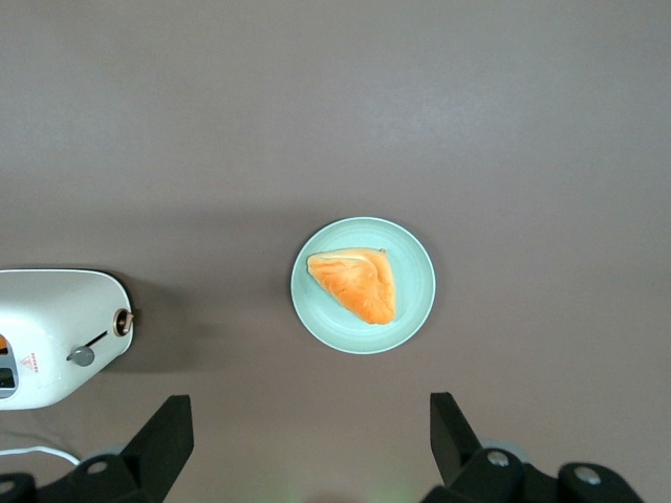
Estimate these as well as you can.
- Which direction, left or right, aligns the end effector with the toaster button at <82, 355>?
- Left, as far as I can tell.
- Forward distance along the tool axis, fingertips to the toaster button at <82, 355>?
- 29.2 cm or so.
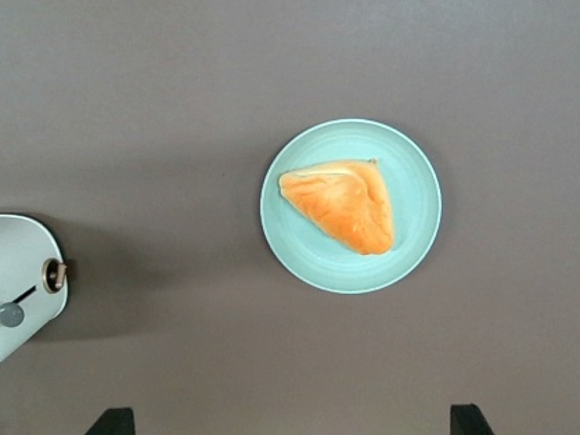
- Which direction, left or right, aligns the end effector with the toaster button at <10, 315>?
- Left, as far as I can tell.
- Forward distance along the tool axis, fingertips to the toaster button at <10, 315>?
- 32.8 cm or so.
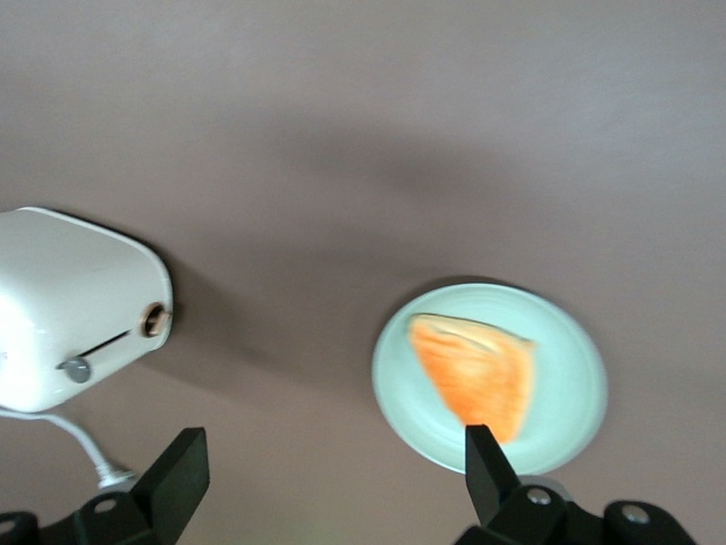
- Which direction, left or right, aligns the end effector with the toaster button at <75, 368>?
- Left, as far as I can tell.
- Forward distance along the tool axis, fingertips to the toaster button at <75, 368>?
- 20.4 cm or so.
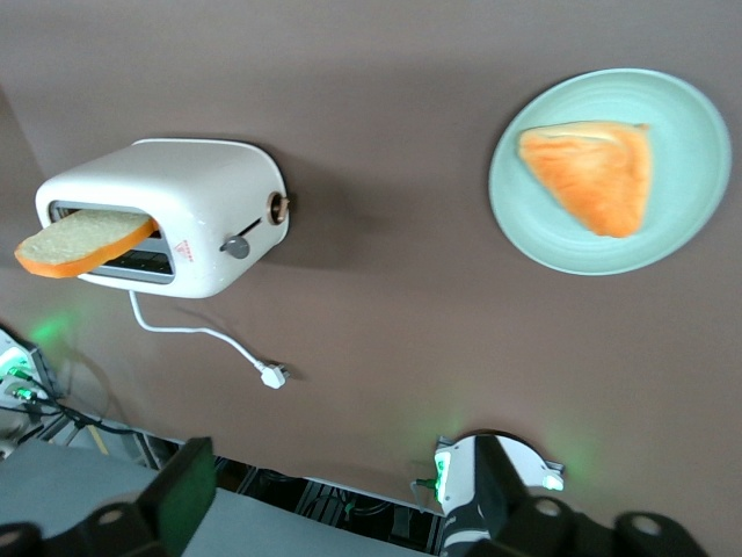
- Which direction, left or right, aligns the end effector with the toaster button at <237, 246>?
- Left, as far as I can tell.
- Forward distance along the tool axis, fingertips to the toaster button at <237, 246>?
- 28.3 cm or so.
